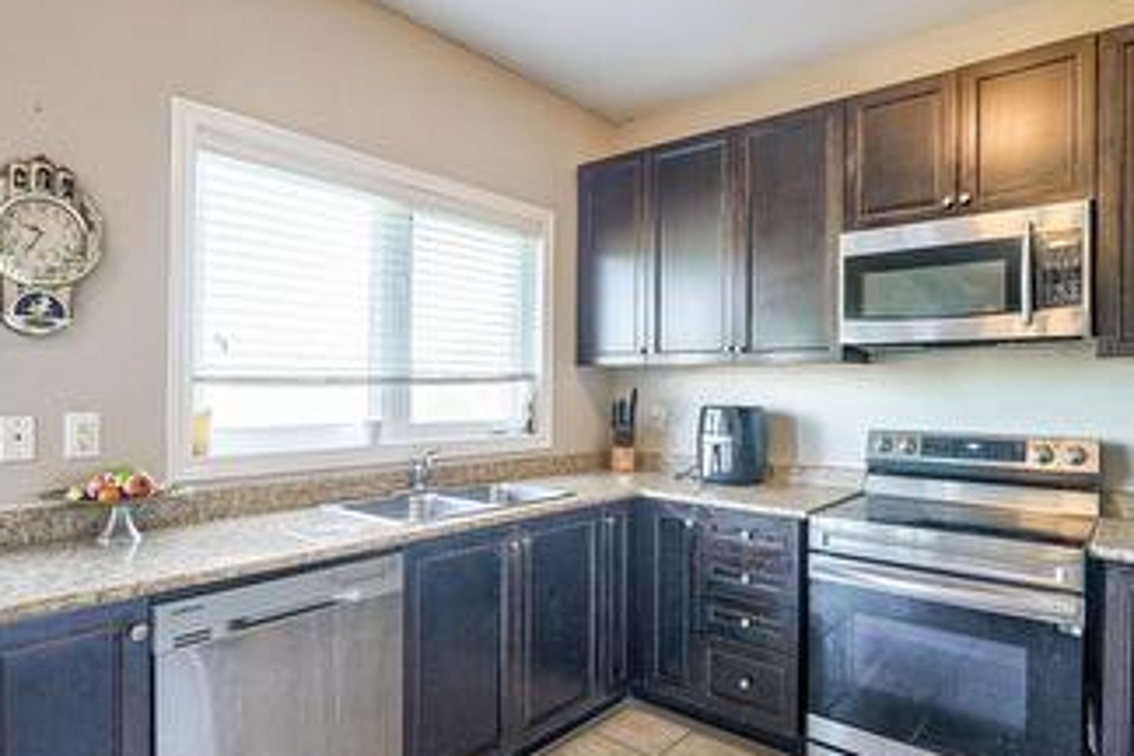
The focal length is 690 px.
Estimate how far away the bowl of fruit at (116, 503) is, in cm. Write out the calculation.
Opposite edges: (66, 490), (162, 490)
Physical size ~ 25.4 cm
Size in the image = 162 - 66 = 96 px
Depth = focal length * physical size / size in the image = 690 * 25.4 / 96 = 182.6 cm
